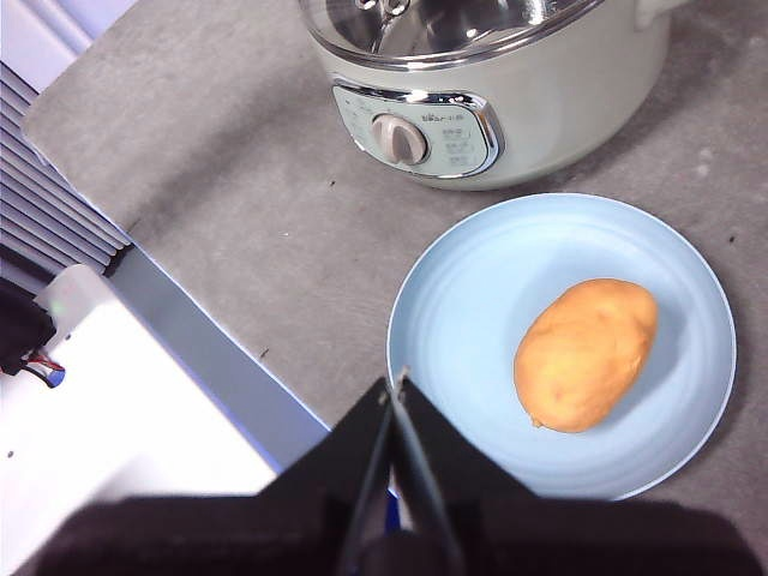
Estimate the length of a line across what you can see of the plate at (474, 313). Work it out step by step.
Real size ≈ 19.9 cm
Opposite edges: (444, 233), (705, 442)
Apparent size = √((705 - 444)² + (442 - 233)²) = 334 px
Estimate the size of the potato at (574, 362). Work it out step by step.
Real size ≈ 9.3 cm
Opposite edges: (530, 417), (639, 284)
Apparent size = √((639 - 530)² + (417 - 284)²) = 172 px
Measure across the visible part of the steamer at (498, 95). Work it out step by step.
Real size ≈ 20.9 cm
Opposite edges: (334, 95), (647, 95)
Apparent size = 647 - 334 = 313 px
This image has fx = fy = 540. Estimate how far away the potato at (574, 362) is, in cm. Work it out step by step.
Distance = focal length · real size / apparent size = 540 · 9.3 / 172 = 29.2 cm
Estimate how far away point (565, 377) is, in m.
0.280
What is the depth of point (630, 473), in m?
0.293
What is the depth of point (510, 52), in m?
0.291
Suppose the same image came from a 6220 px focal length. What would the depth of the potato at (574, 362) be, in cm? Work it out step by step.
Distance = focal length · real size / apparent size = 6220 · 9.3 / 172 = 336.3 cm
